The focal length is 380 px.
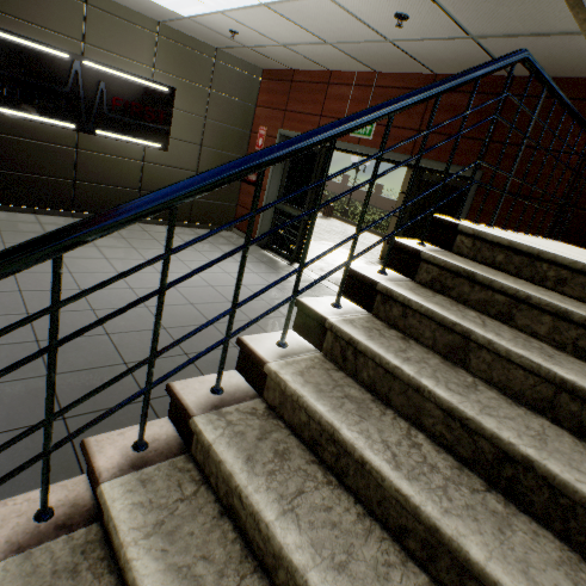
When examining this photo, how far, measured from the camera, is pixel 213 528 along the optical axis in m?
1.26

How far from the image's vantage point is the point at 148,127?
21.9 ft

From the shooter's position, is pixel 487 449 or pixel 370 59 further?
pixel 370 59

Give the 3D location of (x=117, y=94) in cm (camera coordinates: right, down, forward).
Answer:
(-274, -314, 623)

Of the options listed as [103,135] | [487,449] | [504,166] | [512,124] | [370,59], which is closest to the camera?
[487,449]

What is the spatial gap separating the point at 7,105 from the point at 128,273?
608 cm

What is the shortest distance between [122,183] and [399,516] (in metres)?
7.07

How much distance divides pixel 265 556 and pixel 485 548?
0.62m

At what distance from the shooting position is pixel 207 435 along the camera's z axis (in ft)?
4.55

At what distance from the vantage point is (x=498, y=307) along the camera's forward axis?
170cm

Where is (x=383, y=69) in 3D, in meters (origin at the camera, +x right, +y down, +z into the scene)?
(1.27, -3.09, 5.15)

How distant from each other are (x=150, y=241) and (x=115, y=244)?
0.63m

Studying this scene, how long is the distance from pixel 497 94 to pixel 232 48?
14.8ft

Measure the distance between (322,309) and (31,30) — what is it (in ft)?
20.6

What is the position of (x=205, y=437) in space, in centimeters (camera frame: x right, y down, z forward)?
(-30, 51, 138)

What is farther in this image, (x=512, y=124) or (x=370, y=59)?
(x=370, y=59)

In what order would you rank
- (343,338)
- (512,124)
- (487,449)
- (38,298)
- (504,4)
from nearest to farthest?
(487,449) → (343,338) → (512,124) → (504,4) → (38,298)

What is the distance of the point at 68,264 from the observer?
188 inches

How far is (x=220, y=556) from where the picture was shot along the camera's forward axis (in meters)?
1.18

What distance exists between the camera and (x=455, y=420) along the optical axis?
1.28 m

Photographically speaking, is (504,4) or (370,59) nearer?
(504,4)

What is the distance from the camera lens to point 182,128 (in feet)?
23.1

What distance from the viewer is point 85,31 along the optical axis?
5733 millimetres
